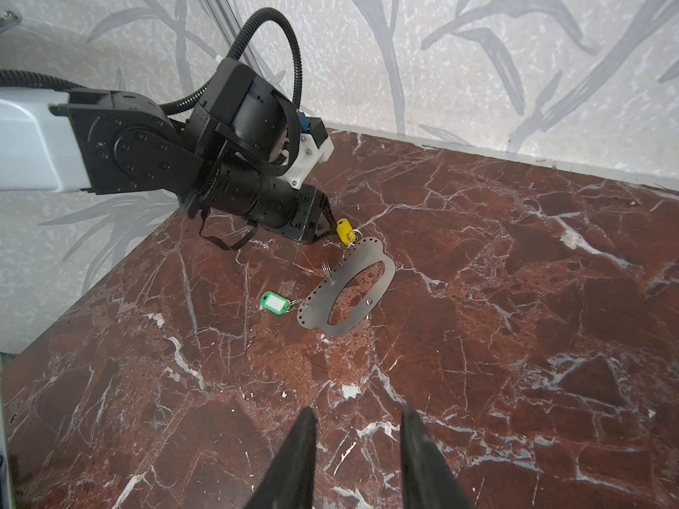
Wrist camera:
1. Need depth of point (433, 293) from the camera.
33.4 cm
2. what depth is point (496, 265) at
32.5 cm
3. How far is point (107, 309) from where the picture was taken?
52.7 cm
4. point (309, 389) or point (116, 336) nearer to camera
point (309, 389)
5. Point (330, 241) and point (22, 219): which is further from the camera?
point (22, 219)
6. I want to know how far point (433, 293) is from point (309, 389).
17.4 cm
